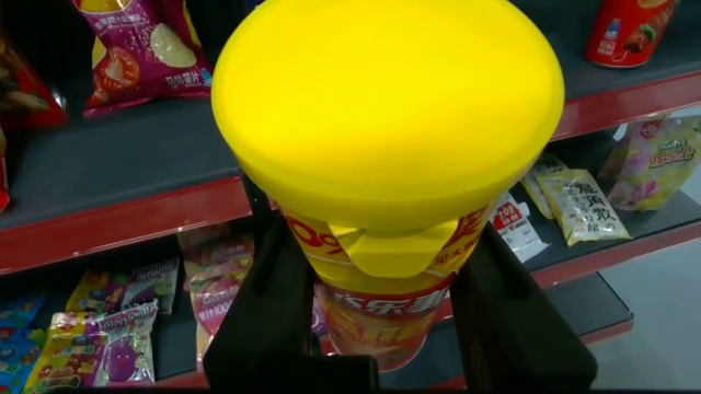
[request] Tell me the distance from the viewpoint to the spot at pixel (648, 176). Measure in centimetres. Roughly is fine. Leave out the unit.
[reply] 72
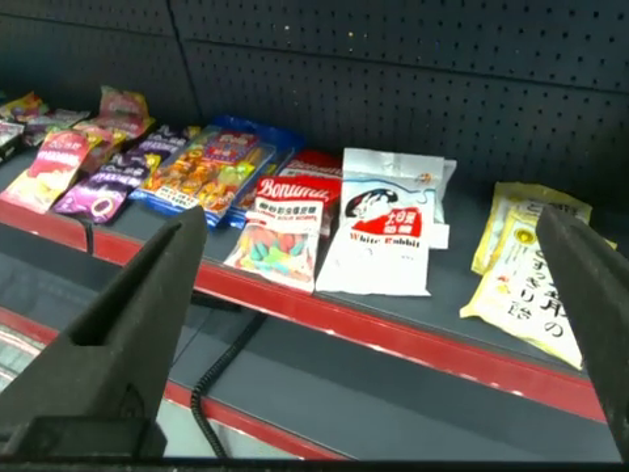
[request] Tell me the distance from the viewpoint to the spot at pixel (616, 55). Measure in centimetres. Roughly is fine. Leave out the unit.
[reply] 48
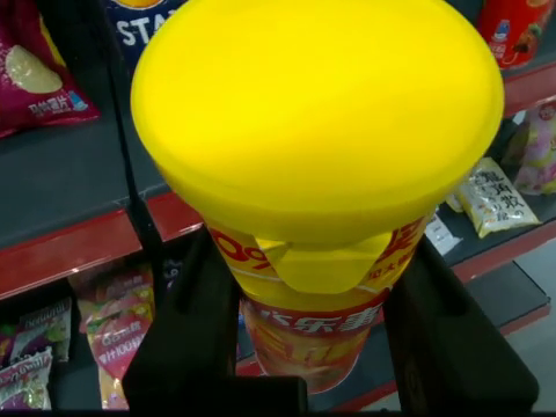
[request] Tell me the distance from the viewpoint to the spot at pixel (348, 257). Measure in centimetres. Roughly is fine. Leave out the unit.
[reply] 6
